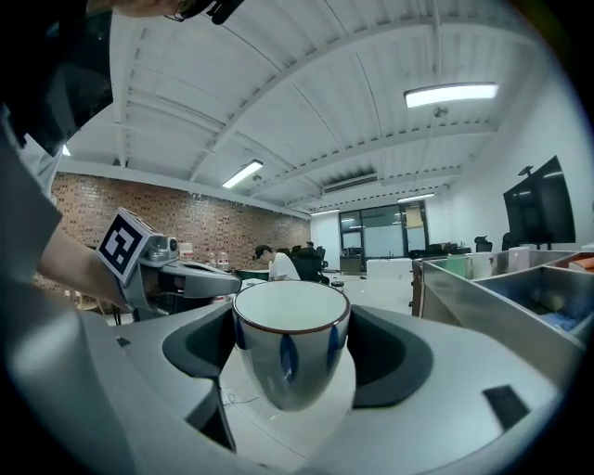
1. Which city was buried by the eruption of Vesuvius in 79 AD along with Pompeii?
Herculaneum was buried along with Pompeii.
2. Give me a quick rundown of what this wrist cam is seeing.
A fisheye view of a large indoor workspace with a white ceiling, strip lights and a brick-patterned wall. Up front, a white cup with blue markings sits between the gripper's jaws, with a second device carrying a black-and-white marker on the left. There's a compartmented bin on the right, a dark screen on the right wall and a person in the background.
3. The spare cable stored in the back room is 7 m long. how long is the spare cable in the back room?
7 m
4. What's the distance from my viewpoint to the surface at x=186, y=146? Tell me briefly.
The surface at x=186, y=146 is at a depth of 1.68 meters.
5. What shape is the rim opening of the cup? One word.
Round
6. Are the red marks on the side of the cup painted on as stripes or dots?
The marks on the side of the cup are blue, not red, and they look like elongated petal shapes.
